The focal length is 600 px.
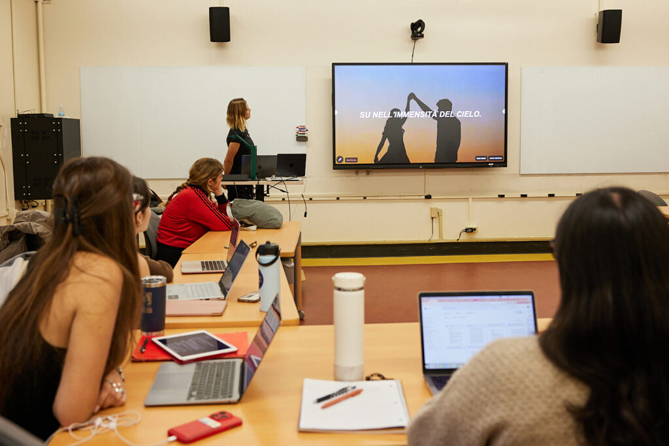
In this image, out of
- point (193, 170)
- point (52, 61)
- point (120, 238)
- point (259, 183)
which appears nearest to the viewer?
point (120, 238)

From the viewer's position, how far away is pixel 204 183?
438cm

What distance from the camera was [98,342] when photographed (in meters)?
1.46

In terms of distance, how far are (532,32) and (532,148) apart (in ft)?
4.38

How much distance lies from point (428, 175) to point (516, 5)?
2.20 metres

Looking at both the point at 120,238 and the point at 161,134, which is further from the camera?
the point at 161,134

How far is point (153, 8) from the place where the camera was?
664 cm

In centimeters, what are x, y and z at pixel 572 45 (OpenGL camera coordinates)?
(279, 208, -705)

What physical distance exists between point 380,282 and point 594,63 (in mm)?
3830

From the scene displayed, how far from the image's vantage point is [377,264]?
21.9ft

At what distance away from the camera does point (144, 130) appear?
265 inches

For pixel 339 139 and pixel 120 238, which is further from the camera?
pixel 339 139

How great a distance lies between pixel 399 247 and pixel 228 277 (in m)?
4.57

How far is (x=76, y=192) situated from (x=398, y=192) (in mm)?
5744

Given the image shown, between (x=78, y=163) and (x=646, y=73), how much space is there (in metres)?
7.31

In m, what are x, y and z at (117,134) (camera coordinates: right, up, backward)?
(-2.43, 0.99, -6.72)

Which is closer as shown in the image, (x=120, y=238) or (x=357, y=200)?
(x=120, y=238)

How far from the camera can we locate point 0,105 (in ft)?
18.7

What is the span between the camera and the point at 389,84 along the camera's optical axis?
6.77 meters

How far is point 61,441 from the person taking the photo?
137cm

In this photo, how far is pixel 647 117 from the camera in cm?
720

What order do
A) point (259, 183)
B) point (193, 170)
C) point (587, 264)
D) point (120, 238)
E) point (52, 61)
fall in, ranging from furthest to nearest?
point (52, 61), point (259, 183), point (193, 170), point (120, 238), point (587, 264)

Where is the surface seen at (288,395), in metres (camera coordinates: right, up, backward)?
(-0.12, -0.47, -1.63)
